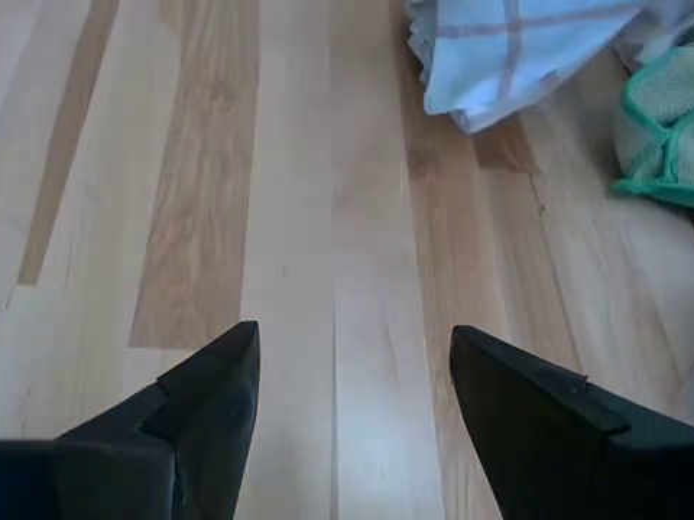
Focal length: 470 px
[request] What's the depth of the point at (463, 285) in this frame (millimetres)? No need to be exact. Spell it out.
[reply] Two hundred forty-three millimetres.
[request] What is the true 3D distance from the point at (242, 438) to the point at (103, 74) (millimetres)? No need to be exact. Spell it out.
[reply] Two hundred forty-seven millimetres.
[request] distance camera the point at (103, 74)
(Unit: millimetres) No need to be exact. Spell it out.
[reply] Two hundred fifty-four millimetres.
[request] Tell me if the point at (291, 136) is beyond 600 millimetres from the camera.
[reply] No.
[request] From this vantage point, how far off is the point at (544, 59) (millimetres)? No need to be exact. Spell it out.
[reply] Two hundred sixty-six millimetres.
